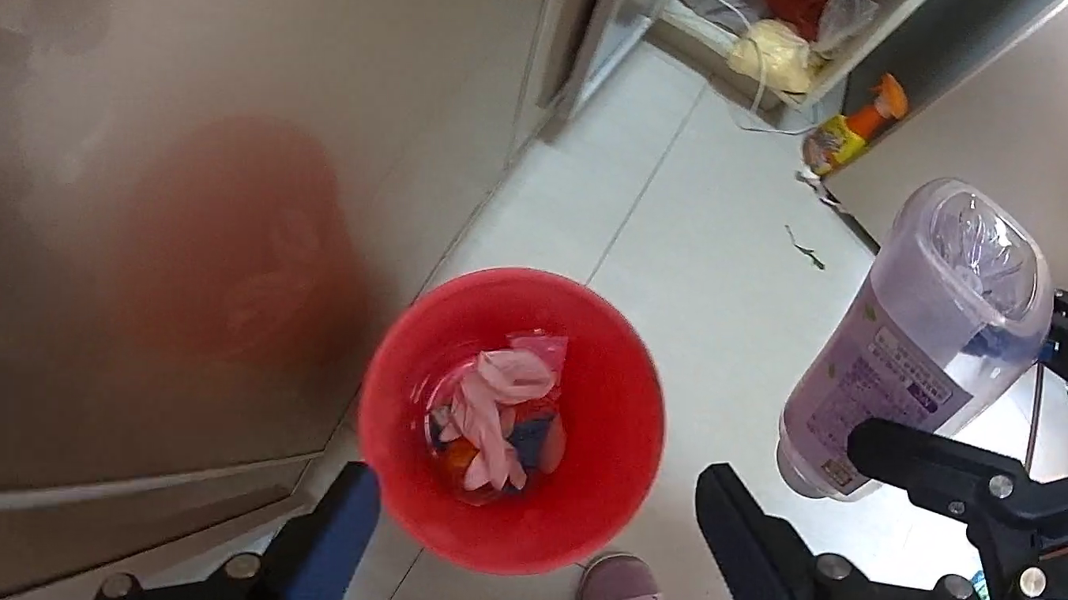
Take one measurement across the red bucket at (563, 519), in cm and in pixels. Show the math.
Real size ≈ 21.1 cm
Edges: (455, 280), (570, 562)
Size in pixels = sqrt((570 - 455)^2 + (562 - 280)^2) = 305 px
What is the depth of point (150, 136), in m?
0.088
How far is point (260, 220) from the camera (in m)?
0.166
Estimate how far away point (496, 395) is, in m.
0.475
